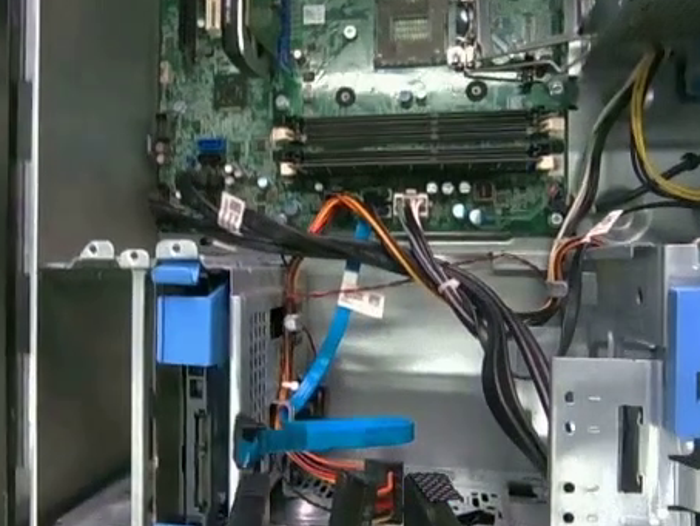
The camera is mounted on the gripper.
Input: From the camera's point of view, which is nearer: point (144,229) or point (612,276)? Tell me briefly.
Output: That's point (612,276).
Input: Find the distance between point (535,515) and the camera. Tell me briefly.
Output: 32.3 cm or so.
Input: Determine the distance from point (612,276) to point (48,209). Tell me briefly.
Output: Roughly 23.5 cm in a straight line.
